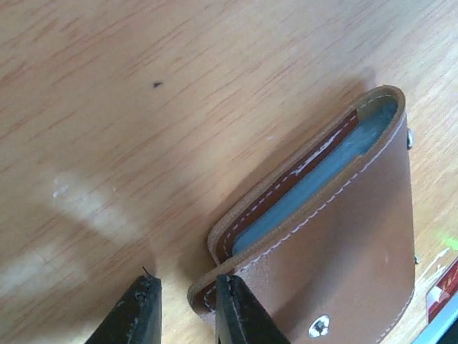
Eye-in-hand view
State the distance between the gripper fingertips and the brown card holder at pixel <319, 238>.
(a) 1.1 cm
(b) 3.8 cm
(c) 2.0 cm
(b) 3.8 cm
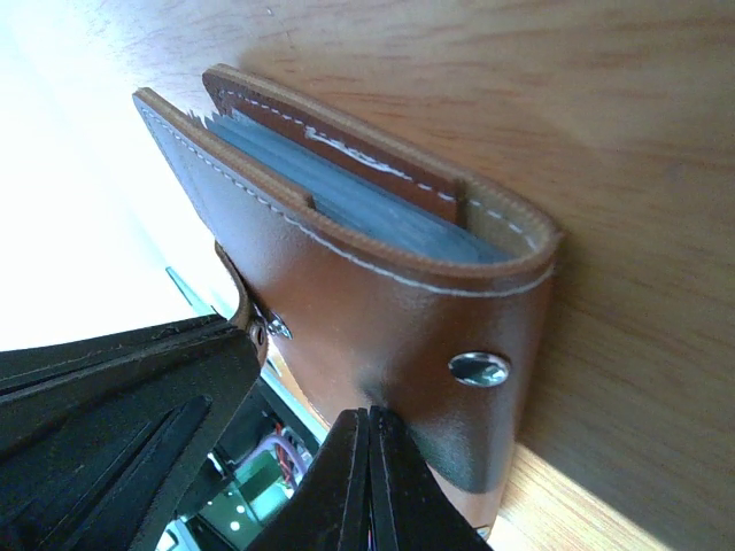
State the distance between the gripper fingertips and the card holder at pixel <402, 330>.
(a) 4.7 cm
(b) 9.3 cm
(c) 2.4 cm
(a) 4.7 cm
